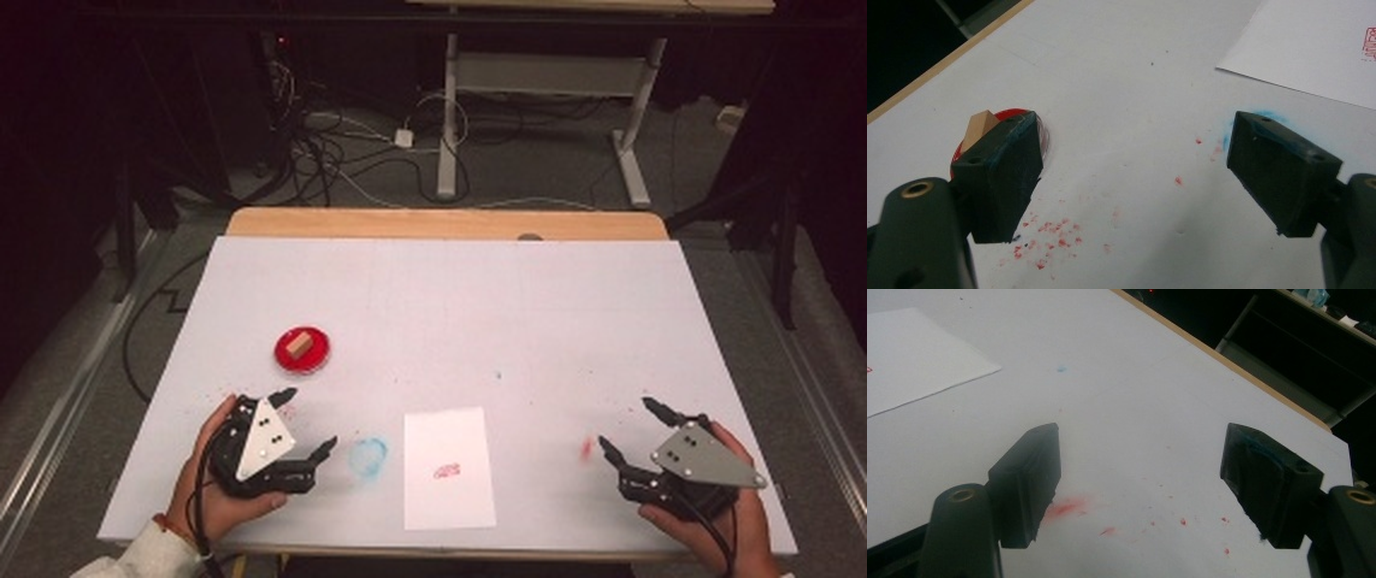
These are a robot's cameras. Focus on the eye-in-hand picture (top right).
Report the depth value at the wooden stamp near 981,125. [centimetres]
17.9
Where along the depth axis is point 1153,170, counting from the camera in centimetres?
16.0
Determine whether point 1350,65 or point 1217,12 is closer to the camera.
point 1350,65
Is point 1303,27 further back in the scene than point 1029,261? Reply YES or NO.
YES
